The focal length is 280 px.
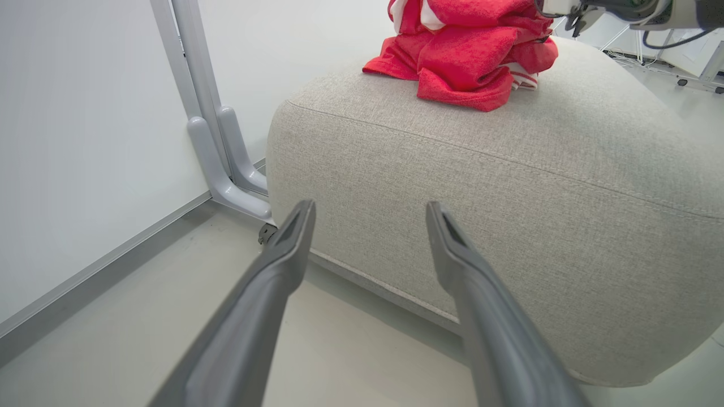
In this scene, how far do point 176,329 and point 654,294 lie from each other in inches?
22.53

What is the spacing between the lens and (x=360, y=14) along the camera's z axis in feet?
2.847

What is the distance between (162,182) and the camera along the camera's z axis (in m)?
0.484

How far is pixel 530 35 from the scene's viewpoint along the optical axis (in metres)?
0.255

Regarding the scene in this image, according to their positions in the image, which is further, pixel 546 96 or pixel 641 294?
pixel 546 96

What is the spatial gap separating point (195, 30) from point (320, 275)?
476mm

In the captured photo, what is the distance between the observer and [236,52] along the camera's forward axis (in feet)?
1.750

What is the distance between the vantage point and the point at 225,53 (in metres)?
0.515

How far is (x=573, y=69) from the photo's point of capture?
0.392 m

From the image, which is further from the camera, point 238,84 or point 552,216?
point 238,84

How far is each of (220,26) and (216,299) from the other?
47.9 cm

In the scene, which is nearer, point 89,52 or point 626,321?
point 626,321

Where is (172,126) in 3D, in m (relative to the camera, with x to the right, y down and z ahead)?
(-0.328, -0.119, 0.469)

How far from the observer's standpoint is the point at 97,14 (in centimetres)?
33.3

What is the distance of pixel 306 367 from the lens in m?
0.385

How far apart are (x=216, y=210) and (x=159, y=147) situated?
20.3cm

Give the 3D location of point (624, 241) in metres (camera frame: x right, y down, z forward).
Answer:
(0.212, 0.037, 0.218)
